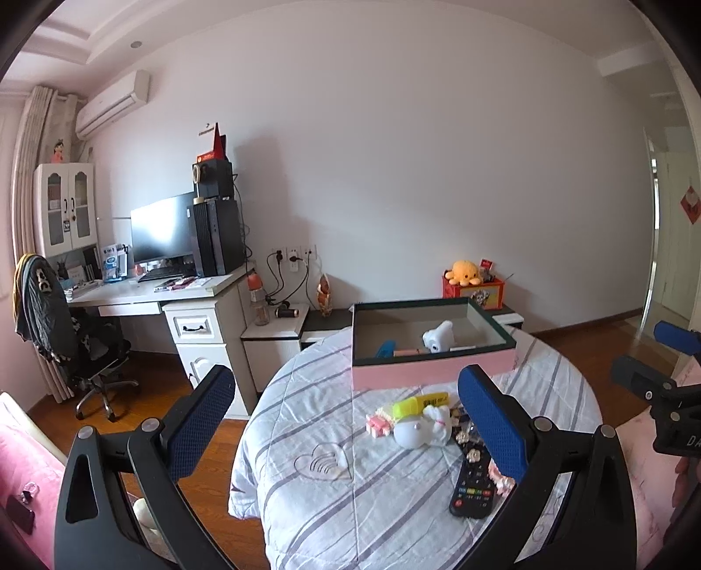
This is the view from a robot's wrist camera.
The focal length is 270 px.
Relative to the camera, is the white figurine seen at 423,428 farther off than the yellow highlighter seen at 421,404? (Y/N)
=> N
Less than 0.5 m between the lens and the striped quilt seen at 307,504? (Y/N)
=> Y
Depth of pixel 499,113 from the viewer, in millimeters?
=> 1235 mm or so.
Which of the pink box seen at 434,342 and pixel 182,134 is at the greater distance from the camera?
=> I'd go with pixel 182,134.
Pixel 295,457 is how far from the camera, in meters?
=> Its depth is about 0.276 m.
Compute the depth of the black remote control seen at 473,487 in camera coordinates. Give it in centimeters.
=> The camera is 19.7 cm from the black remote control seen at 473,487.
